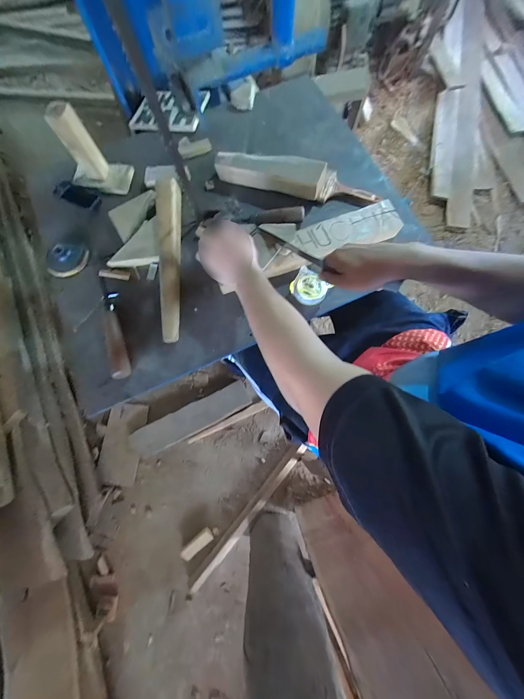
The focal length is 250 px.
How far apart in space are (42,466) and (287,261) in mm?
1202

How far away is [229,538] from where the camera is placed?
1021mm

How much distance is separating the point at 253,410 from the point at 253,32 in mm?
2688

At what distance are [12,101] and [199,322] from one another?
2.249 m

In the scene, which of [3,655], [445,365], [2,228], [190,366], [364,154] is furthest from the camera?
[2,228]

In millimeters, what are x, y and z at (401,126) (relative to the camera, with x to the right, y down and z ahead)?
(855, -1360, 1545)

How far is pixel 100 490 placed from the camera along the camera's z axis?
1.062 m

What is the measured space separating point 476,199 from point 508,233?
25.6cm

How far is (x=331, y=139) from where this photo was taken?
602 mm

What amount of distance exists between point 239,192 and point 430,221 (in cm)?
133.2

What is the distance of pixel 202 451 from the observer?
44.37 inches

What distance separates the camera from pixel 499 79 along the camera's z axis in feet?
5.030

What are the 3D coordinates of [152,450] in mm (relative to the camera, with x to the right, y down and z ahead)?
(-486, 446, 1120)

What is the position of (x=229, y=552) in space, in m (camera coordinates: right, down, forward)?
(-0.133, 0.827, 1.029)

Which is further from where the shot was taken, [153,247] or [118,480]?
[118,480]

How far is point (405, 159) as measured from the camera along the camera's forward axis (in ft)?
4.956

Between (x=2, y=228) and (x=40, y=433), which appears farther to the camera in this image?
(x=2, y=228)

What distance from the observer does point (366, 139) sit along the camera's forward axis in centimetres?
157.8

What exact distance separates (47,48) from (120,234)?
2370mm

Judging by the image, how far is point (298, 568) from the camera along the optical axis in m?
0.742

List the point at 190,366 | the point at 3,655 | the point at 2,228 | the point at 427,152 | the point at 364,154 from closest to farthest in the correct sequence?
the point at 190,366 < the point at 364,154 < the point at 3,655 < the point at 2,228 < the point at 427,152

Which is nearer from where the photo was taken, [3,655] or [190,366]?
[190,366]

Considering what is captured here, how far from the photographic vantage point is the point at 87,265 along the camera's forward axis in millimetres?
559
